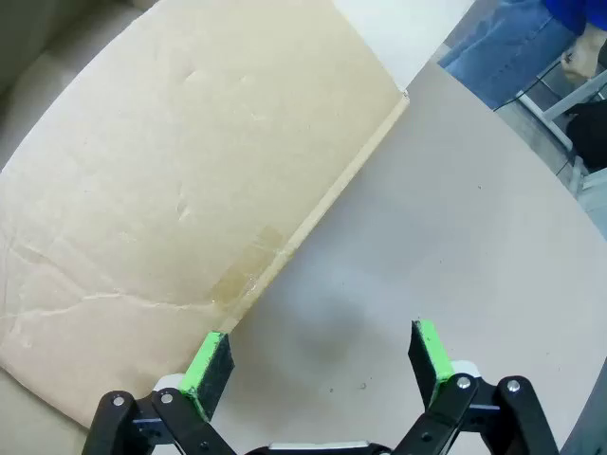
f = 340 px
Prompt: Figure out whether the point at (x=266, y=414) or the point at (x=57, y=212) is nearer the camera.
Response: the point at (x=57, y=212)

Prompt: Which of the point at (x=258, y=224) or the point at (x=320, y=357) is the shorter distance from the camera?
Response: the point at (x=258, y=224)

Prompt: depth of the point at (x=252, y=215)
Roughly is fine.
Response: 15 centimetres

